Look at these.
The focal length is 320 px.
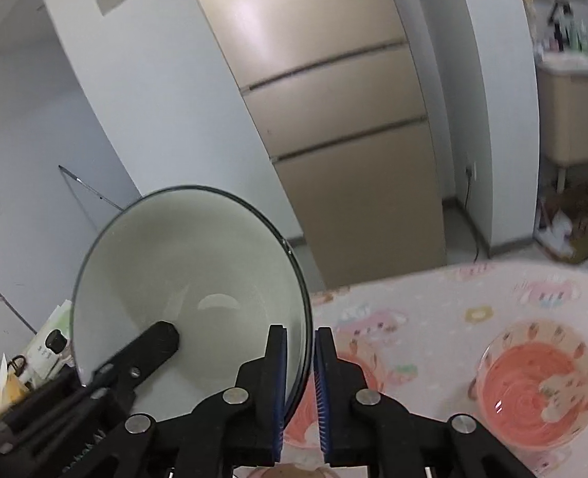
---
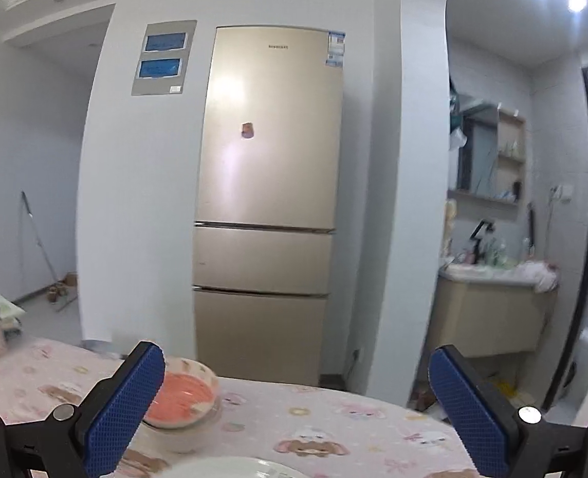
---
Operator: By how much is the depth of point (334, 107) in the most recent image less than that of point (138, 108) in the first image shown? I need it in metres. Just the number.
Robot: 0.27
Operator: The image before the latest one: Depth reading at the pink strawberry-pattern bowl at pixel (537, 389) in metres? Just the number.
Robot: 0.21
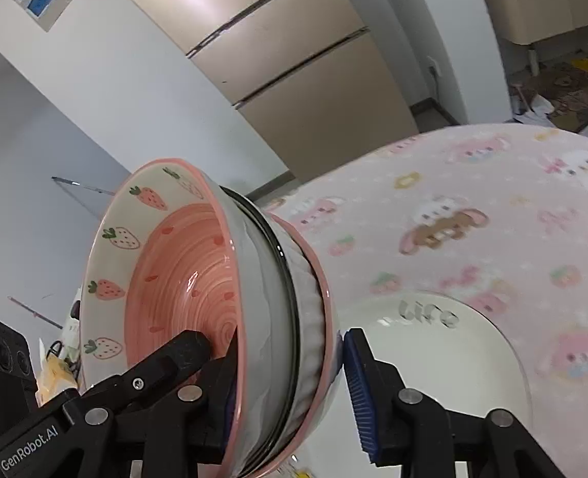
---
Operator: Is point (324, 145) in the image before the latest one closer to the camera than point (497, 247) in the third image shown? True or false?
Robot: False
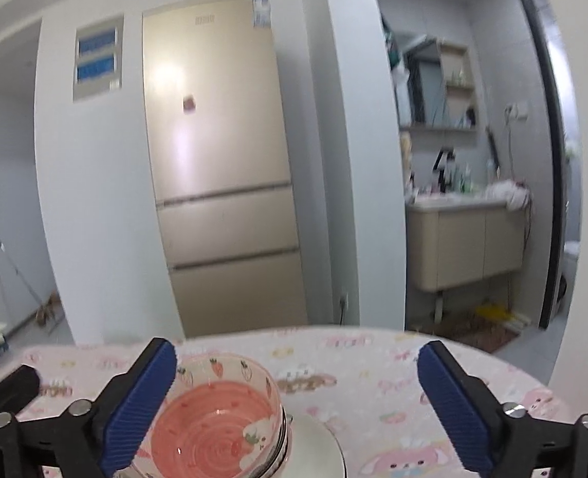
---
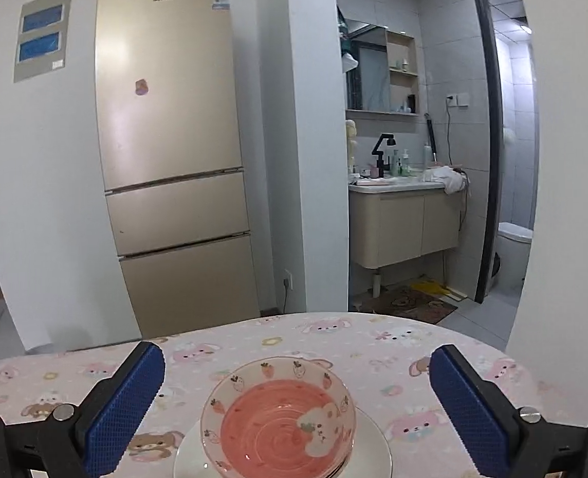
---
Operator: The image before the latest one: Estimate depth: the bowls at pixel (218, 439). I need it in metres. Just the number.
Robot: 0.21
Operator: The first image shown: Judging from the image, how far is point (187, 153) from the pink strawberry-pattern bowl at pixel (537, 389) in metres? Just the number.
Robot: 1.65
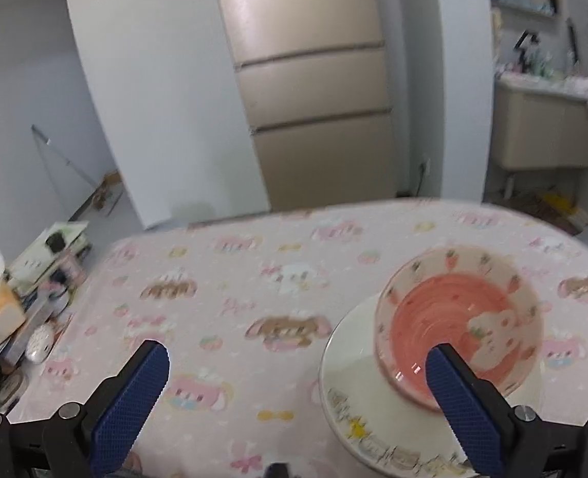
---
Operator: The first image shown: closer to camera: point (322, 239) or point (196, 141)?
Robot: point (322, 239)
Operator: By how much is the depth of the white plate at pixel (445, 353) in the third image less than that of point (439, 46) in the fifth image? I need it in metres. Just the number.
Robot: 1.52
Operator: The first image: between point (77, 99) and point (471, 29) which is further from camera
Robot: point (77, 99)
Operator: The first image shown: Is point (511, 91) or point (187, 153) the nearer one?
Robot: point (511, 91)
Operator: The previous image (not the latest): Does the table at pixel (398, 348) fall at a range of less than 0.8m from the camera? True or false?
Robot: True
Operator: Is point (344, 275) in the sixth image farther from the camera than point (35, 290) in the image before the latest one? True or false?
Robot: False
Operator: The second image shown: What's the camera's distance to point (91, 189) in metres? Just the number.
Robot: 1.59
